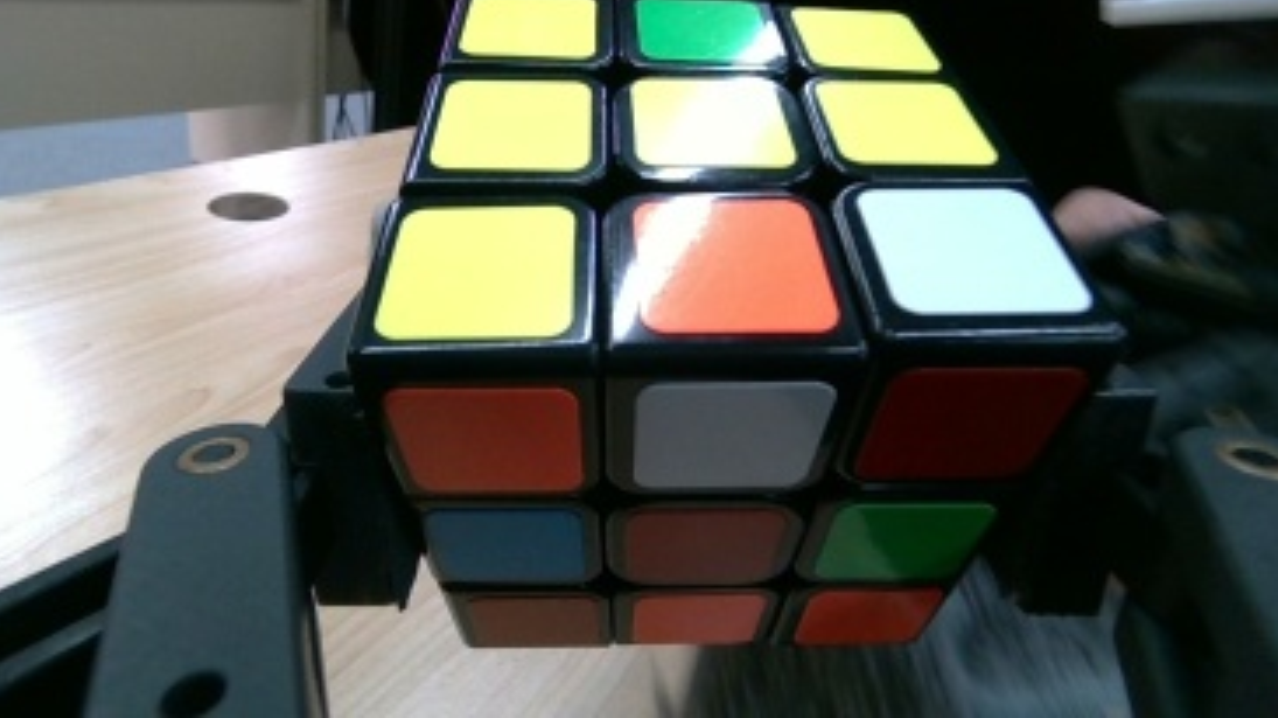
How wide does the hand have to open to take the colour cube? (in cm) A rough figure will do. Tell me briefly. Answer: Around 6 centimeters, I'd say.
